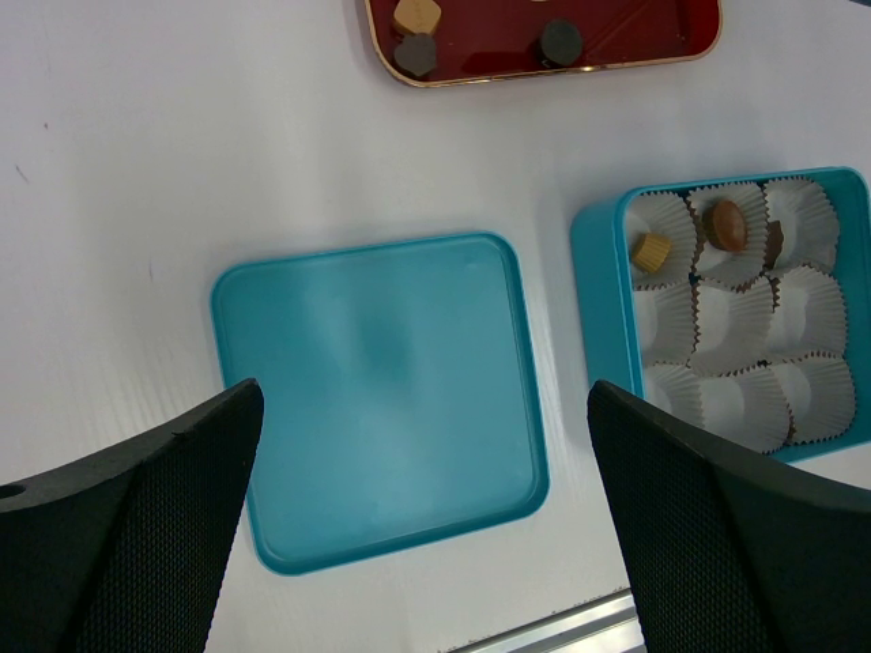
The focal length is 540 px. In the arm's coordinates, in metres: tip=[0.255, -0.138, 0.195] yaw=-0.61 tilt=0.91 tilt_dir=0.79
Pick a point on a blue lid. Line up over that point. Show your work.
Blue lid: pixel (388, 353)
Spot straight below the gripper: (362, 364)
Gap right in the picture ≈ 0.016 m
Gap up in the picture ≈ 0.006 m
Picture right, in the arm's axes = (cos(yaw), sin(yaw)) = (cos(-0.61), sin(-0.61)) = (0.820, -0.573)
Picture up, in the arm's axes = (-sin(yaw), cos(yaw)) = (0.573, 0.820)
Move = gap right * picture right + gap up * picture up = 0.016 * (0.820, -0.573) + 0.006 * (0.573, 0.820) = (0.017, -0.004) m
New position = tip + move = (0.255, -0.138) + (0.017, -0.004) = (0.272, -0.142) m
Length of the move = sqrt(0.017^2 + (-0.004)^2) = 0.017 m
Lined up before the move (within 0.02 m)? 0.017 < 0.02, so yes
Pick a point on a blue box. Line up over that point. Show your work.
Blue box: pixel (603, 275)
Spot straight below the gripper: (362, 364)
Gap right in the picture ≈ 0.143 m
Gap up in the picture ≈ 0.054 m
Picture right, in the arm's axes = (cos(yaw), sin(yaw)) = (cos(-0.61), sin(-0.61)) = (0.820, -0.573)
Picture up, in the arm's axes = (-sin(yaw), cos(yaw)) = (0.573, 0.820)
Move = gap right * picture right + gap up * picture up = 0.143 * (0.820, -0.573) + 0.054 * (0.573, 0.820) = (0.148, -0.038) m
New position = tip + move = (0.255, -0.138) + (0.148, -0.038) = (0.403, -0.176) m
Length of the move = sqrt(0.148^2 + (-0.038)^2) = 0.153 m
Lined up before the move (within 0.02 m)? 0.153 >= 0.02, so no
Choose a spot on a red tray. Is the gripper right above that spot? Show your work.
Red tray: pixel (485, 37)
Spot straight below the gripper: (362, 364)
Gap right in the picture ≈ 0.074 m
Gap up in the picture ≈ 0.204 m
Picture right, in the arm's axes = (cos(yaw), sin(yaw)) = (cos(-0.61), sin(-0.61)) = (0.820, -0.573)
Picture up, in the arm's axes = (-sin(yaw), cos(yaw)) = (0.573, 0.820)
Move = gap right * picture right + gap up * picture up = 0.074 * (0.820, -0.573) + 0.204 * (0.573, 0.820) = (0.178, 0.125) m
New position = tip + move = (0.255, -0.138) + (0.178, 0.125) = (0.433, -0.013) m
Length of the move = sqrt(0.178^2 + 0.125^2) = 0.218 m
Lined up (within 0.02 m)? 0.218 >= 0.02, so no
